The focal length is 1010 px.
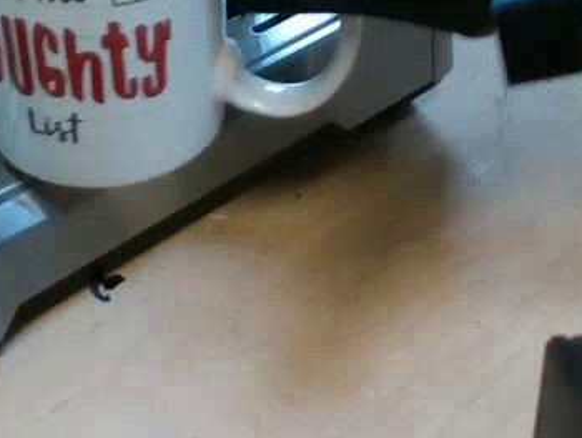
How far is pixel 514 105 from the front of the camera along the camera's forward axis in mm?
472

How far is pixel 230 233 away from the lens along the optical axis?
39.2cm

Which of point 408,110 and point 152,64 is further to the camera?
point 408,110

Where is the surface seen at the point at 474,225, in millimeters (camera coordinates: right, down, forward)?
(73, 3, 412)

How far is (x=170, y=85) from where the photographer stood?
295 millimetres

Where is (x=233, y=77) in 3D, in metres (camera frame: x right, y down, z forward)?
(-0.018, -0.045, 0.317)

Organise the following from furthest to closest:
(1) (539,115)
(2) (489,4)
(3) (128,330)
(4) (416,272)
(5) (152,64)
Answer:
(1) (539,115), (4) (416,272), (3) (128,330), (5) (152,64), (2) (489,4)

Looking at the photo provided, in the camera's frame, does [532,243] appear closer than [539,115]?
Yes

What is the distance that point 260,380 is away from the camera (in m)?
0.346

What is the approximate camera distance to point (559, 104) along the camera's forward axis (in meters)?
0.477

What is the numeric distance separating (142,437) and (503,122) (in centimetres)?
22.9

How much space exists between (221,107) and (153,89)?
40 millimetres

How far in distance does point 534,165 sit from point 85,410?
0.733ft

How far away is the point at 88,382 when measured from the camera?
33.6 centimetres

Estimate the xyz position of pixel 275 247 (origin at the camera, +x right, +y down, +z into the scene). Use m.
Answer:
(-0.006, 0.011, 0.390)

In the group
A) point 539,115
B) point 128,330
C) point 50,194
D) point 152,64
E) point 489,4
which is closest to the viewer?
point 489,4

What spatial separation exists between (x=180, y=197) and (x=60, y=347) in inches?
2.67

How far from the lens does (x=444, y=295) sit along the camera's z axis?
38.4cm

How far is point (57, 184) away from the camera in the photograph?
1.057ft

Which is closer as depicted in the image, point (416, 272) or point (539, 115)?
point (416, 272)

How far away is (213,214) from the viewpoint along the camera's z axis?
0.398m

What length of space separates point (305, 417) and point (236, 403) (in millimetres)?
23

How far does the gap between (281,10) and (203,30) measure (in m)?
0.025
